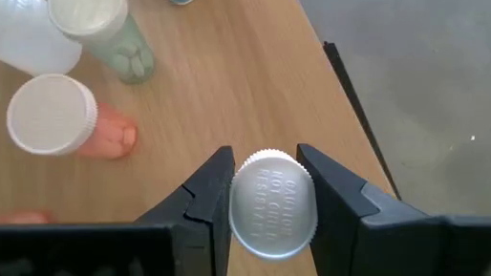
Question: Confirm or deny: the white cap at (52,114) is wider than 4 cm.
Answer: No

